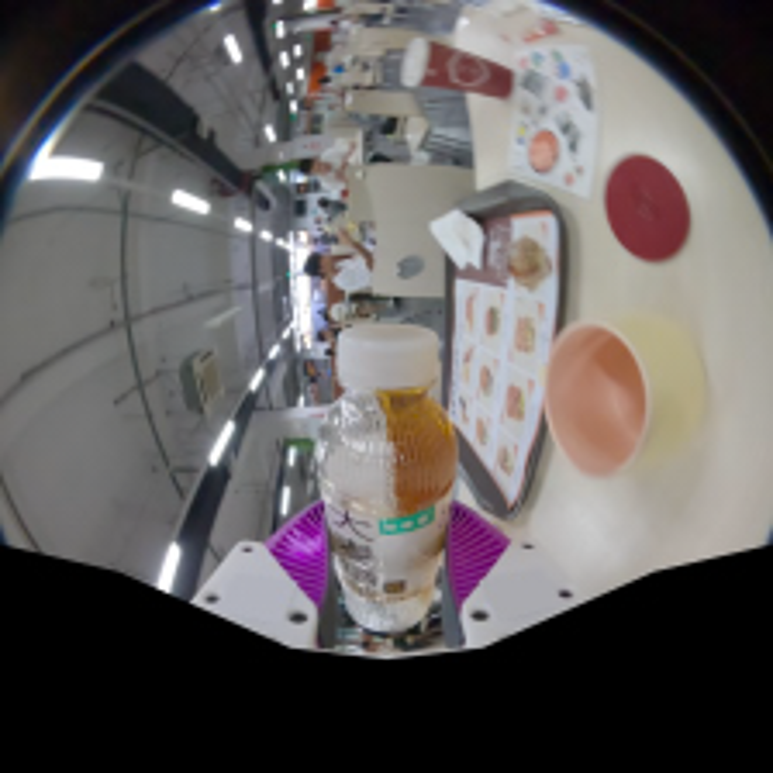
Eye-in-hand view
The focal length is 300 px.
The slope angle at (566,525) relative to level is 0°.
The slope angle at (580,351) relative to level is 87°.
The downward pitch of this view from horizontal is 9°.
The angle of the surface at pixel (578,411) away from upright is 0°.
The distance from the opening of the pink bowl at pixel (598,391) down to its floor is 3.1 in.
